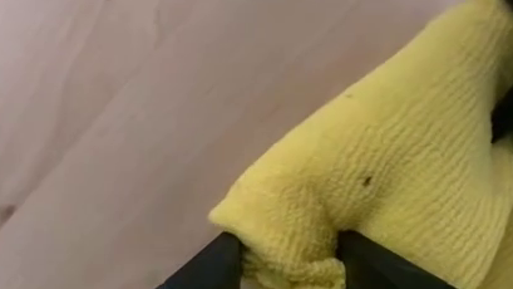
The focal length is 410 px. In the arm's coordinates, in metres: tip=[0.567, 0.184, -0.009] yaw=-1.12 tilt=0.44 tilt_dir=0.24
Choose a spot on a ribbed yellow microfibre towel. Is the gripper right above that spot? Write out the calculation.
Ribbed yellow microfibre towel: pixel (408, 176)
Spot straight below the gripper: (283, 258)
Error right in the image ≈ 0.029 m
Error up in the image ≈ 0.021 m
Image right, in the arm's axes = (cos(yaw), sin(yaw)) = (cos(-1.12), sin(-1.12)) = (0.436, -0.900)
Image up, in the arm's axes = (-sin(yaw), cos(yaw)) = (0.900, 0.436)
Move = error right × image right + error up × image up = 0.029 × (0.436, -0.900) + 0.021 × (0.900, 0.436) = (0.032, -0.017) m
New position = tip + move = (0.567, 0.184) + (0.032, -0.017) = (0.599, 0.167) m
Length of the move = √(0.032² + (-0.017)²) = 0.036 m
Lined up (within 0.02 m)? 0.036 ≥ 0.02, so no
